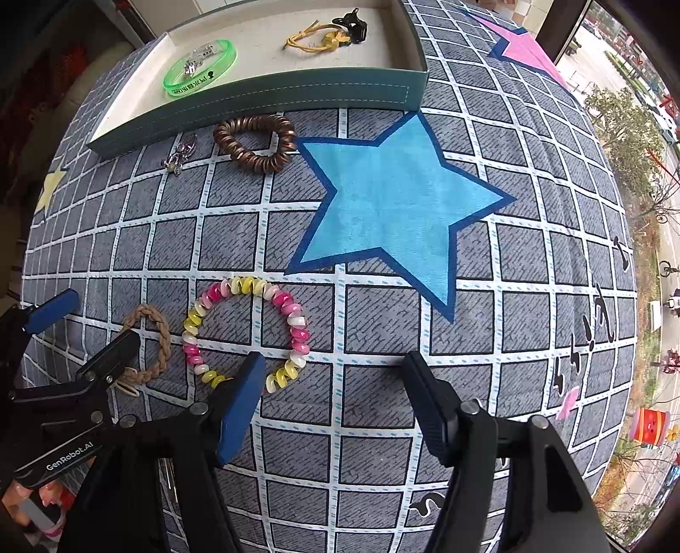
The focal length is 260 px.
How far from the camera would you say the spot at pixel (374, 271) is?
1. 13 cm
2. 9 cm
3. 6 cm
1.
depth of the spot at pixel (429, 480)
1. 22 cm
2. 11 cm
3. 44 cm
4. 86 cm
2.
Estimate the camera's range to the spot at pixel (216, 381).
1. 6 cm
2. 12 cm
2.
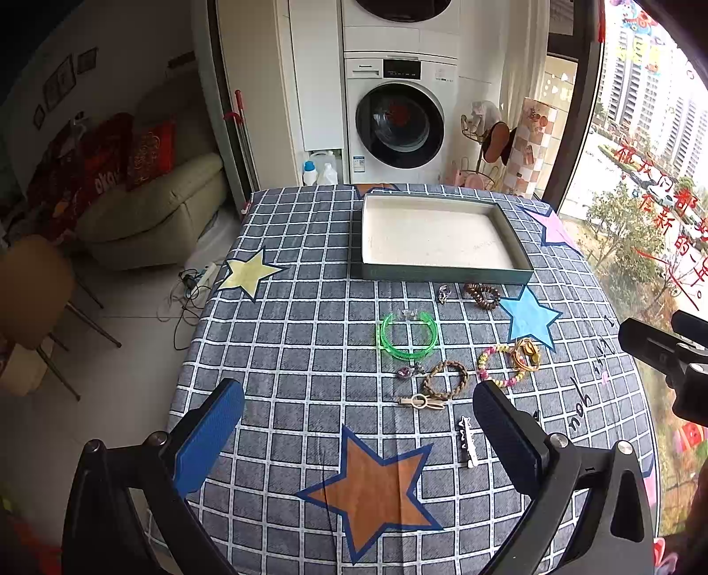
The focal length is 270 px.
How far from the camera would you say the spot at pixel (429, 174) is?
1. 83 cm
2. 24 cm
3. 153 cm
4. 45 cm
3.
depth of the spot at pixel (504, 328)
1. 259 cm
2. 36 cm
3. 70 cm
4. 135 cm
2.
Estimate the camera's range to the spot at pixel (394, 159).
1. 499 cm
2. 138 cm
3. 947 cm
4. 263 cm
2.
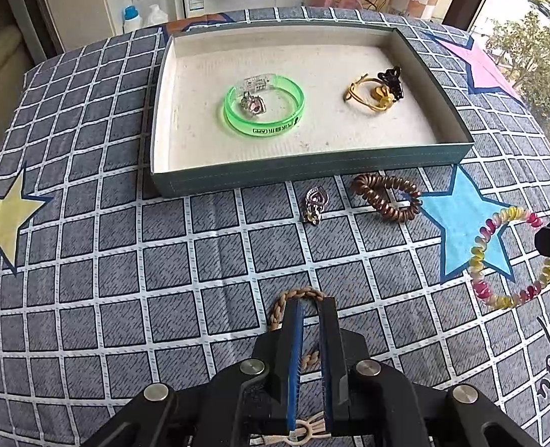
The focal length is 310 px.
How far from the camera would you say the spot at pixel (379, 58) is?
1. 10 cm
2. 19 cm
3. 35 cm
3.
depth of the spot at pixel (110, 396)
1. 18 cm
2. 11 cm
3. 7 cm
1.
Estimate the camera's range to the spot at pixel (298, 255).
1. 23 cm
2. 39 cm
1.
